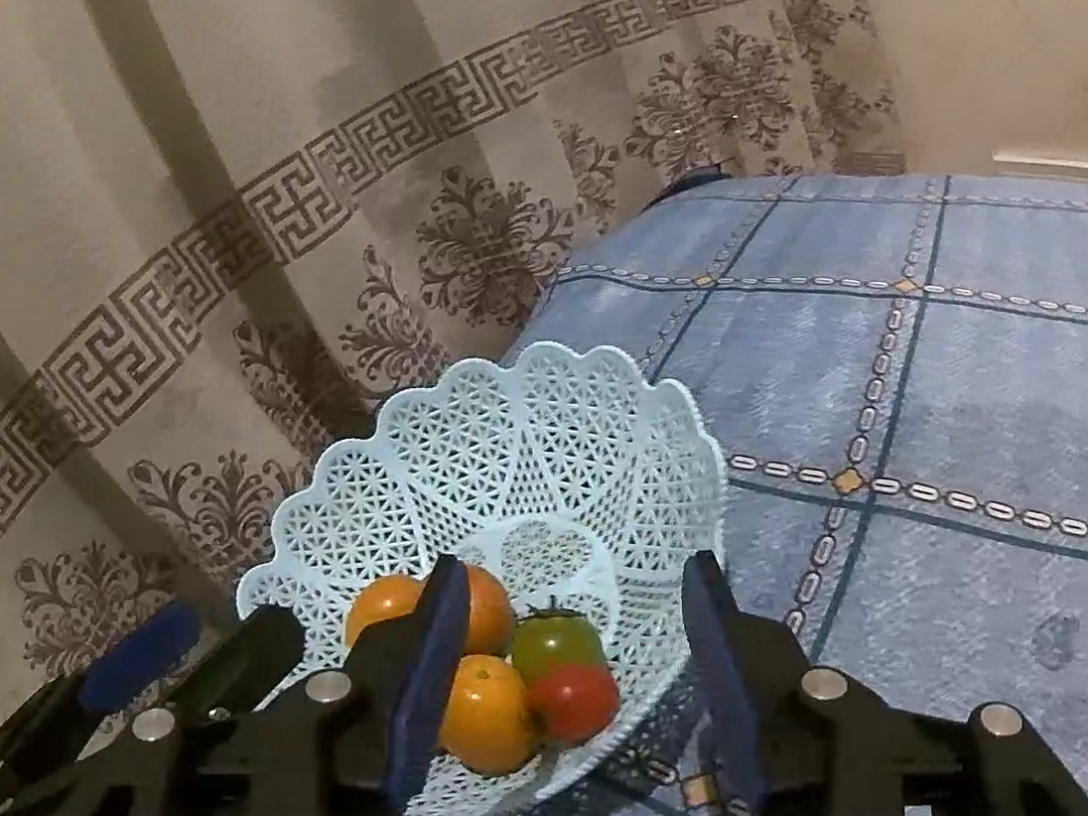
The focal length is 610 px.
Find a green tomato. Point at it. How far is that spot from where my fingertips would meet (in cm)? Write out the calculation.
Where the fingertips would meet: pixel (581, 581), depth ~ 12.9 cm
Green tomato: pixel (556, 637), depth ~ 18.9 cm
Forward = object depth - fingertip depth = 18.9 - 12.9 = 6.0 cm
Right of the fingertips ~ -0.7 cm
Down from the fingertips ~ 3.6 cm
Distance = sqrt(forward**2 + right**2 + down**2) = sqrt(6.0**2 + (-0.7)**2 + 3.6**2) = 7.0 cm
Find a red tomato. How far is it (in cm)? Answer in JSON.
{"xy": [572, 701], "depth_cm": 16.5}
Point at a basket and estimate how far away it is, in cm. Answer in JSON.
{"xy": [572, 476], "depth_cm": 27.6}
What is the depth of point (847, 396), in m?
0.25
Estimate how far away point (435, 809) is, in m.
0.16
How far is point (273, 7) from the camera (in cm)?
26.1
